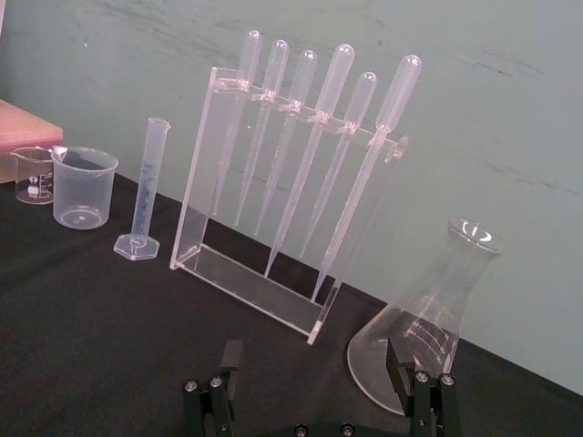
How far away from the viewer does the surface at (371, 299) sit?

16.2 inches

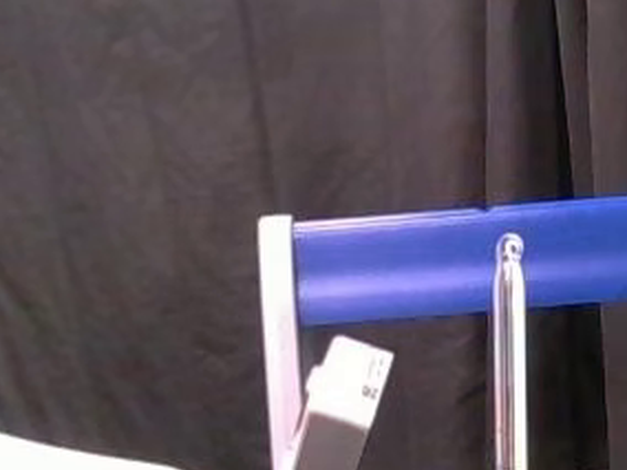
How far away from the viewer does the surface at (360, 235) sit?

22.8 inches

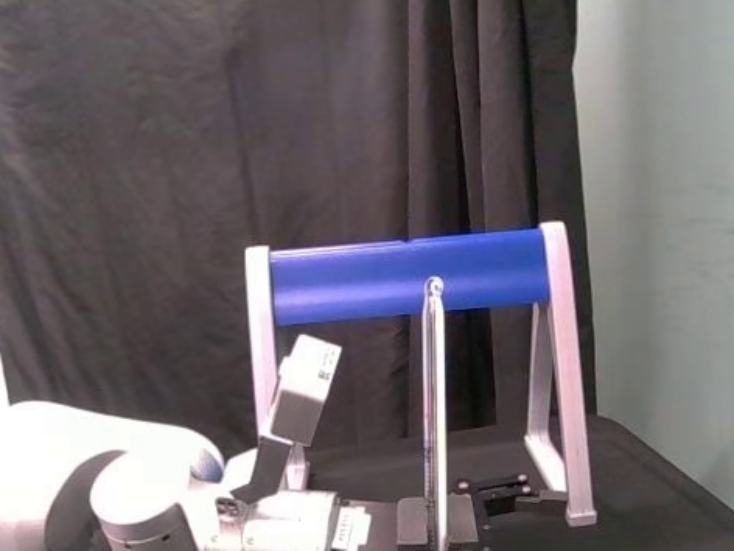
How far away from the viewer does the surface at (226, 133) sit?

50.2 inches

